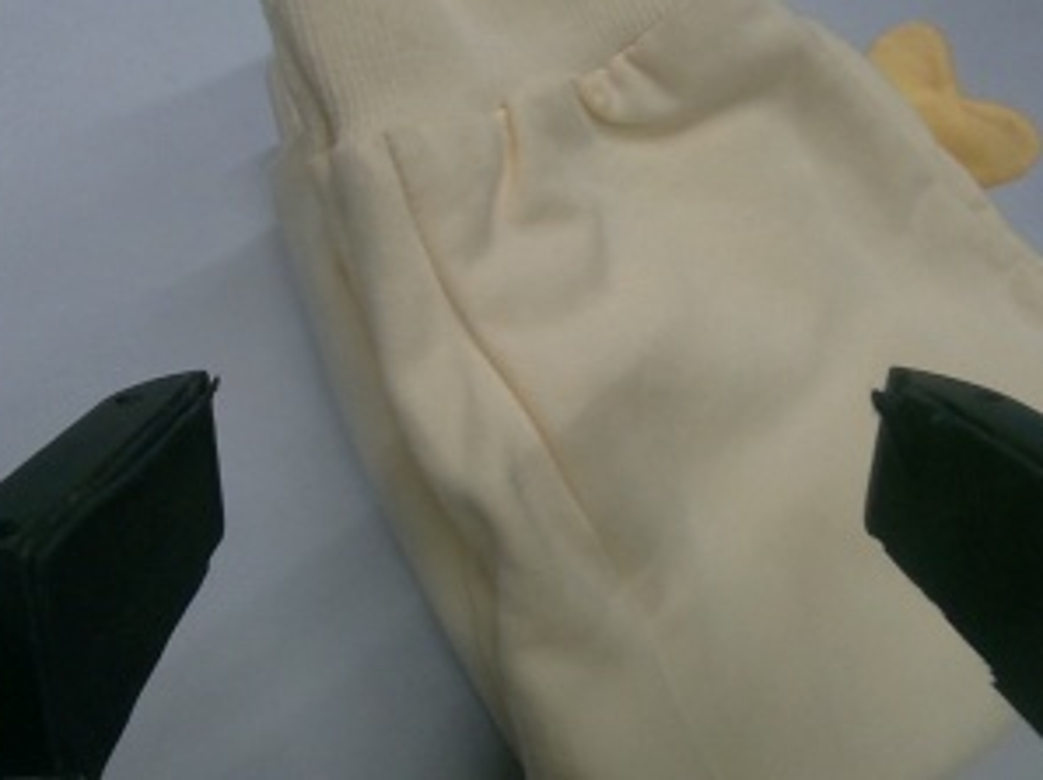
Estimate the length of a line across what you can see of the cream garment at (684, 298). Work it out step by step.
Real span: about 14.6 cm
Endpoints: (417, 571), (890, 89)
Span in the image = sqrt((890 - 417)^2 + (571 - 89)^2) = 675 px
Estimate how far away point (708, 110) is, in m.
0.156
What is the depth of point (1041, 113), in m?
0.249
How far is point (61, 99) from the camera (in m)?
0.196
